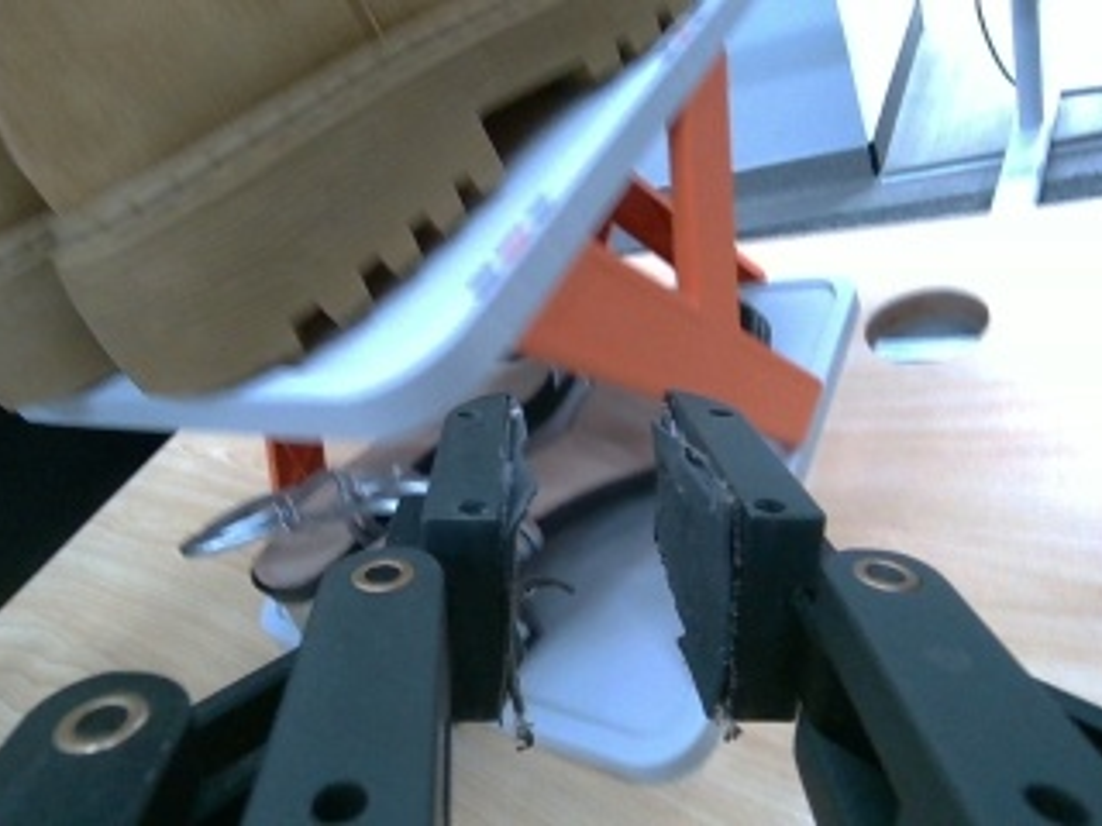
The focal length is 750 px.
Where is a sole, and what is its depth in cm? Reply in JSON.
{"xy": [246, 249], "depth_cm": 15.9}
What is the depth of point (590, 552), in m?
0.31
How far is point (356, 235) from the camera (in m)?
0.17
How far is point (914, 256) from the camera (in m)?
0.37
